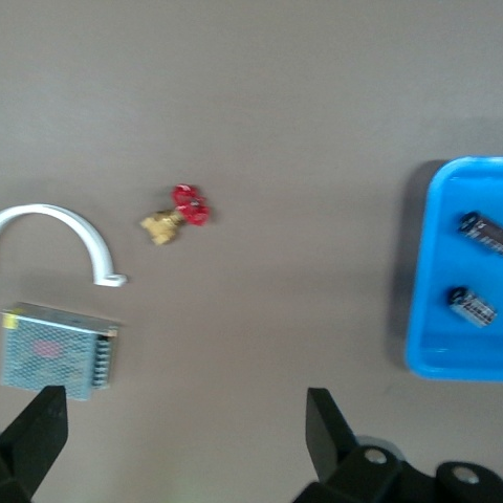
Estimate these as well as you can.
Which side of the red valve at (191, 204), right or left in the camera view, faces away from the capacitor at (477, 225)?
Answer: Left.
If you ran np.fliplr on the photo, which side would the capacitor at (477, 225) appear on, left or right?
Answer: Left.
